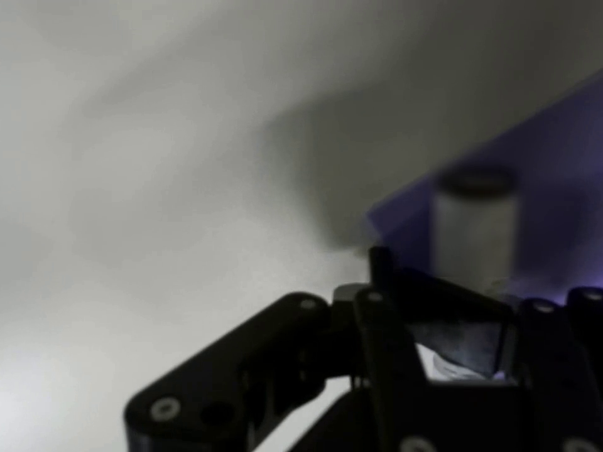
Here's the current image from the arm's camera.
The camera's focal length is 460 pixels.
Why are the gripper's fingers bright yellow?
They aren't, they're black.
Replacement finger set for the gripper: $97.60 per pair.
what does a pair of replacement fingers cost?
A pair costs $97.60.
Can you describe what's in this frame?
A black gripper with visible screws is over a pale surface, next to a blurry pale upright object with a dark top and a flat purple area.
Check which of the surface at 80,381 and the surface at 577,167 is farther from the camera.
Looks like the surface at 80,381.
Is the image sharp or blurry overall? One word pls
Blurry
